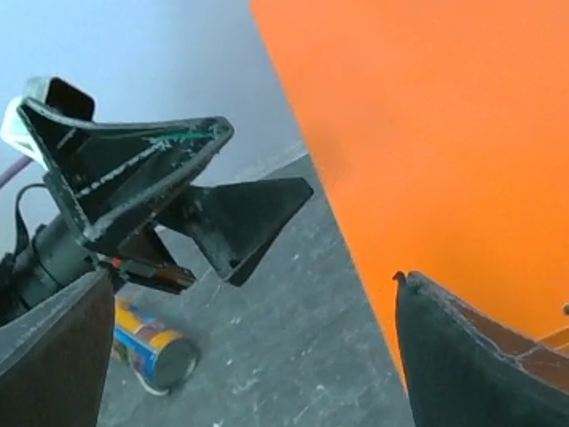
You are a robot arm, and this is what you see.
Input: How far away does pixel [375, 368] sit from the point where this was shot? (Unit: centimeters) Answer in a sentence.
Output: Pixel [375, 368] has a depth from the camera of 63.8 centimeters.
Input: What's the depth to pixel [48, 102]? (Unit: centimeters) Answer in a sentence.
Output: The distance from the camera to pixel [48, 102] is 37.0 centimeters.
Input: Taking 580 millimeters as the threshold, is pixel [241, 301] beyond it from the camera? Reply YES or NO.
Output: YES
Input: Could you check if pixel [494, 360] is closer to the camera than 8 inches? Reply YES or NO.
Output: YES
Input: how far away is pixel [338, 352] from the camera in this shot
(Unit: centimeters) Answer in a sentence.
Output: Pixel [338, 352] is at a depth of 66.7 centimeters.
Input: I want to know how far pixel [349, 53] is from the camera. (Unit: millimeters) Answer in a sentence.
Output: The estimated depth of pixel [349, 53] from the camera is 382 millimeters.
